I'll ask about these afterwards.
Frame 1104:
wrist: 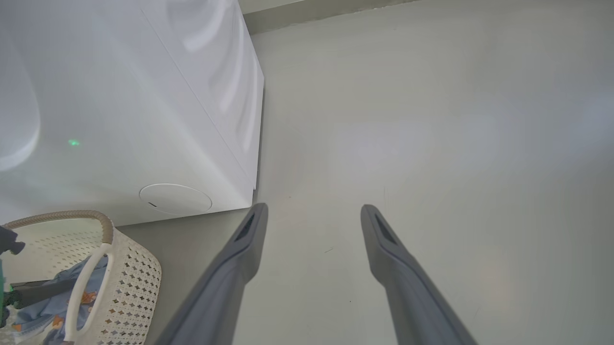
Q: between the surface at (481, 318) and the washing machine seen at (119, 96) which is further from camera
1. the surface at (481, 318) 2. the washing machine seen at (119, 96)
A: 1.
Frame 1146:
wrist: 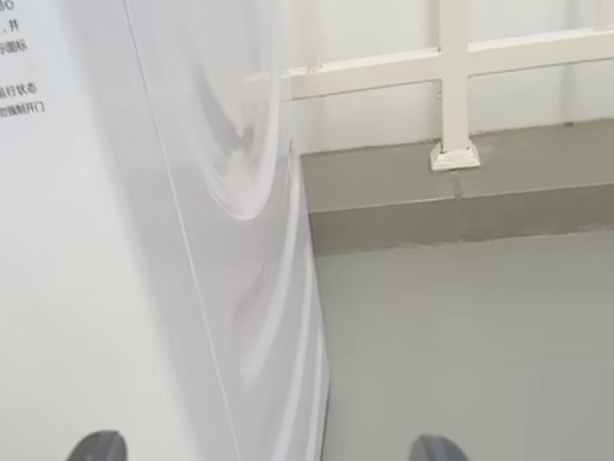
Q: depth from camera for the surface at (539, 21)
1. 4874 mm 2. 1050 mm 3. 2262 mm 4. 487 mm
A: 2.
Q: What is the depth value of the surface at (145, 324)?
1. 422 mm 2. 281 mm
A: 2.
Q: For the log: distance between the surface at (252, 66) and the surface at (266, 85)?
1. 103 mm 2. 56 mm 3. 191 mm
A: 2.
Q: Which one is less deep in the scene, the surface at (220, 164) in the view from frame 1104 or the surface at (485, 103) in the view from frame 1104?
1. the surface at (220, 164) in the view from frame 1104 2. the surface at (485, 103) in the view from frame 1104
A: 1.
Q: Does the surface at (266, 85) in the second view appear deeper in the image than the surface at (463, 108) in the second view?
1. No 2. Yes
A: 1.
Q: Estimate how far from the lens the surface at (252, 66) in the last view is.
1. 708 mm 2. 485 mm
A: 2.
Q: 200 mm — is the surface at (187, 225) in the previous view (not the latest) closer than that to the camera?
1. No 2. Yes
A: 1.
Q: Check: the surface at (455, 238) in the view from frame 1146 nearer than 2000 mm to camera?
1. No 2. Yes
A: 2.
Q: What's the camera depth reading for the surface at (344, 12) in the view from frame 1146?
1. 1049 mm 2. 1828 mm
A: 1.
